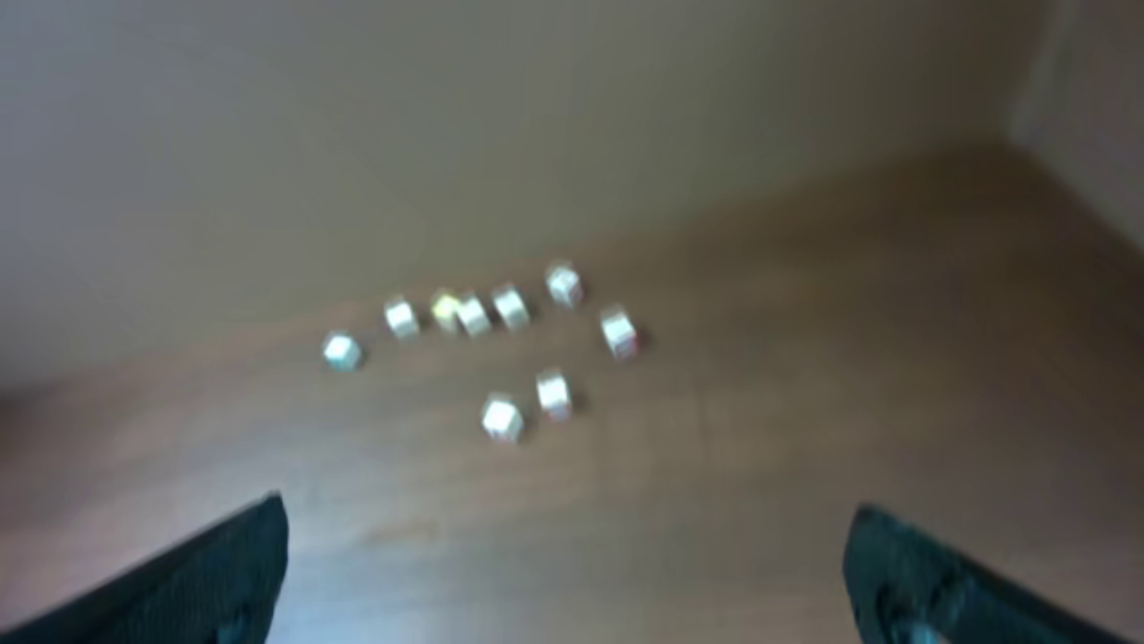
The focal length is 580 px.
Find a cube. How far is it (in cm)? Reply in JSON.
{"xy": [503, 419], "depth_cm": 62.5}
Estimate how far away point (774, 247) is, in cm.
72.6
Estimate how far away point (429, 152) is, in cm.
70.0
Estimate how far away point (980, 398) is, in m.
0.54
